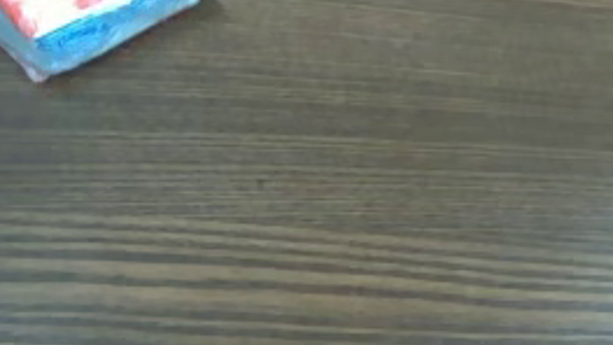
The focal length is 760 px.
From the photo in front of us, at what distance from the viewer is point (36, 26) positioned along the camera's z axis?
24.2 centimetres

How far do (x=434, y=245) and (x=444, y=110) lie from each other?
0.194ft

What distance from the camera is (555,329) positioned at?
0.852ft

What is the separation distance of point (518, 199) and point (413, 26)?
0.281 feet

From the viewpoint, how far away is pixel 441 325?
0.252 meters

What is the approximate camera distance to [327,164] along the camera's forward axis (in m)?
0.273

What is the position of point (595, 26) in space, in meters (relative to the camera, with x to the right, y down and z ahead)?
(0.133, -0.067, 0.338)

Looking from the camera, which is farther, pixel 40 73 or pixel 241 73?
pixel 241 73

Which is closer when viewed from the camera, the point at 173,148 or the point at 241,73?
the point at 173,148

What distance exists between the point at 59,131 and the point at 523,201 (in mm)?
168

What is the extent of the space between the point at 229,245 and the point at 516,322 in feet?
0.332

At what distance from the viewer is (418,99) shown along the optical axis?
296 millimetres

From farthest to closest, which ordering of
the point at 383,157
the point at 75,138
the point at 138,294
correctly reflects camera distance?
1. the point at 383,157
2. the point at 75,138
3. the point at 138,294

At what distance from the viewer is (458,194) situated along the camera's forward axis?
10.97 inches

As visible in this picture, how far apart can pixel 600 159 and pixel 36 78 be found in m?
0.216

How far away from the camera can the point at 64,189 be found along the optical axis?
0.814 ft

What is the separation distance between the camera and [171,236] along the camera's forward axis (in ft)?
0.814

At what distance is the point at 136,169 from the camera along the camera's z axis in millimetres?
257

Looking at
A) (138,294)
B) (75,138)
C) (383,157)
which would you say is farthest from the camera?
(383,157)

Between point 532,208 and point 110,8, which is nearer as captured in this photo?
point 110,8

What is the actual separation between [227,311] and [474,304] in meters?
0.084

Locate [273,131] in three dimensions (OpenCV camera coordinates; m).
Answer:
(-0.011, -0.015, 0.275)

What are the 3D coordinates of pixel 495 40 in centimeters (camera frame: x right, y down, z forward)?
(8.2, -5.7, 32.1)
